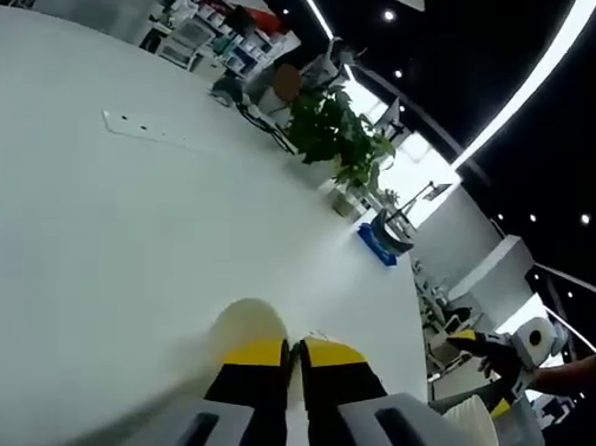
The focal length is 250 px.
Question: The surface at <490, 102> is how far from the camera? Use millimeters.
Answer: 2464 mm

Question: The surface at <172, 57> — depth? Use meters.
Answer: 1.993 m

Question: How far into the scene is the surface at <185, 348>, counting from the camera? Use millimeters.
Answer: 137 mm

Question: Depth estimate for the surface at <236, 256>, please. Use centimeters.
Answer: 25.6 cm

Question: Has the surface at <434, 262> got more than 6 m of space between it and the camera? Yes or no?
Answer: no

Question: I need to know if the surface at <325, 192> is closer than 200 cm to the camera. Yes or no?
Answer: yes

